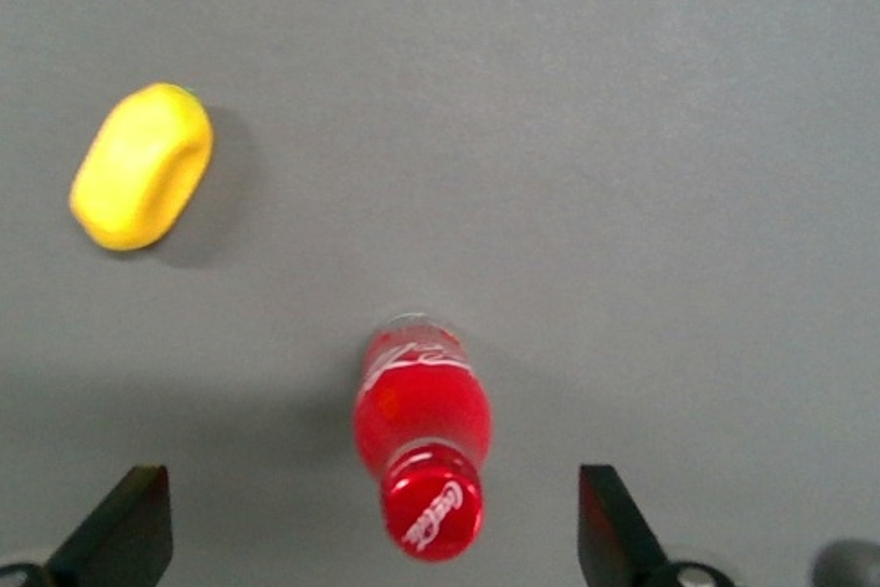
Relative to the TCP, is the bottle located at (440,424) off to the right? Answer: yes
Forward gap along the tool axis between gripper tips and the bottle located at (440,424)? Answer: 4.8 centimeters
